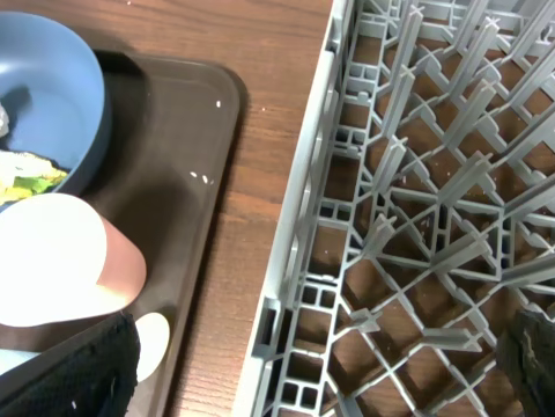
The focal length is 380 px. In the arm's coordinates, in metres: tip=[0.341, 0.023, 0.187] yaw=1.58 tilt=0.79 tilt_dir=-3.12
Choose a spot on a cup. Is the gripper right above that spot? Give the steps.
Cup: pixel (58, 270)
Going straight down, the gripper lands at: (318, 348)
Gap right in the image ~ -0.146 m
Gap up in the image ~ 0.038 m
Image right, in the arm's axes = (cos(yaw), sin(yaw)) = (cos(1.58), sin(1.58)) = (-0.009, 1.000)
Image up, in the arm's axes = (-sin(yaw), cos(yaw)) = (-1.000, -0.009)
Move = gap right * image right + gap up * image up = -0.146 * (-0.009, 1.000) + 0.038 * (-1.000, -0.009) = (-0.037, -0.146) m
Goal = tip + move = (0.341, 0.023) + (-0.037, -0.146) = (0.304, -0.123) m
Length of the move = sqrt((-0.037)**2 + (-0.146)**2) = 0.151 m
Lined up (within 0.02 m)? 0.151 >= 0.02, so no
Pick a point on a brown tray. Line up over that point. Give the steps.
Brown tray: pixel (174, 129)
Going straight down, the gripper lands at: (318, 348)
Gap right in the image ~ -0.130 m
Gap up in the image ~ 0.182 m
Image right, in the arm's axes = (cos(yaw), sin(yaw)) = (cos(1.58), sin(1.58)) = (-0.009, 1.000)
Image up, in the arm's axes = (-sin(yaw), cos(yaw)) = (-1.000, -0.009)
Move = gap right * image right + gap up * image up = -0.130 * (-0.009, 1.000) + 0.182 * (-1.000, -0.009) = (-0.181, -0.132) m
Goal = tip + move = (0.341, 0.023) + (-0.181, -0.132) = (0.160, -0.109) m
Length of the move = sqrt((-0.181)**2 + (-0.132)**2) = 0.224 m
Lined up to begin with (within 0.02 m)? 0.224 >= 0.02, so no
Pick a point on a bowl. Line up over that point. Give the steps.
Bowl: pixel (16, 51)
Going straight down, the gripper lands at: (318, 348)
Gap right in the image ~ -0.274 m
Gap up in the image ~ 0.247 m
Image right, in the arm's axes = (cos(yaw), sin(yaw)) = (cos(1.58), sin(1.58)) = (-0.009, 1.000)
Image up, in the arm's axes = (-sin(yaw), cos(yaw)) = (-1.000, -0.009)
Move = gap right * image right + gap up * image up = -0.274 * (-0.009, 1.000) + 0.247 * (-1.000, -0.009) = (-0.245, -0.276) m
Goal = tip + move = (0.341, 0.023) + (-0.245, -0.276) = (0.096, -0.253) m
Length of the move = sqrt((-0.245)**2 + (-0.276)**2) = 0.369 m
Lined up to begin with (within 0.02 m)? 0.369 >= 0.02, so no
